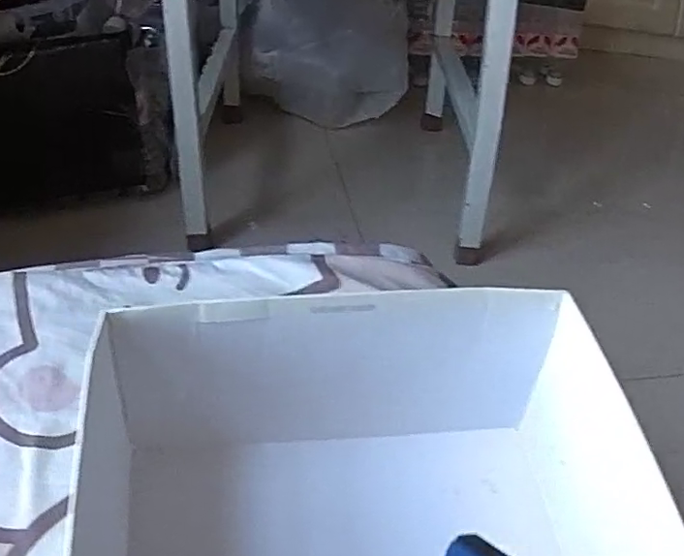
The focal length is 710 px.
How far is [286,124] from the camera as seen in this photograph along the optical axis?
3.769 ft

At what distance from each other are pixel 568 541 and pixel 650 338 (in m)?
0.482

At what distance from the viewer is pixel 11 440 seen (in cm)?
42.0

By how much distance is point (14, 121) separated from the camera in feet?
2.772

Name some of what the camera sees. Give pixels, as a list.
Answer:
- white box [105,468]

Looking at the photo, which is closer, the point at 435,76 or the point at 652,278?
the point at 652,278

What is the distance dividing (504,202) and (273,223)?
1.062ft

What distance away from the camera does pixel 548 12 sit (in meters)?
1.226

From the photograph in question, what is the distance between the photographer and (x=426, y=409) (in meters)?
0.435

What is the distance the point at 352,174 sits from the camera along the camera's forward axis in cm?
103.5

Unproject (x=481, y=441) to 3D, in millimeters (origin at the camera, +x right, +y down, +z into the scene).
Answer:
(90, 101, 447)

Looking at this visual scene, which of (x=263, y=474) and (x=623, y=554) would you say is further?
(x=263, y=474)

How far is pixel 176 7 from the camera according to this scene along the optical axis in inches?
26.70

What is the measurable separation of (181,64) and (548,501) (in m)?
0.553

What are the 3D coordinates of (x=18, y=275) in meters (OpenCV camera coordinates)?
(-0.253, -0.006, 0.531)

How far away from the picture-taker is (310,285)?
554 mm

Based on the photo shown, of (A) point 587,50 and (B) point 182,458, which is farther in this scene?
(A) point 587,50

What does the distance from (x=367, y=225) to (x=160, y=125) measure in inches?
11.74
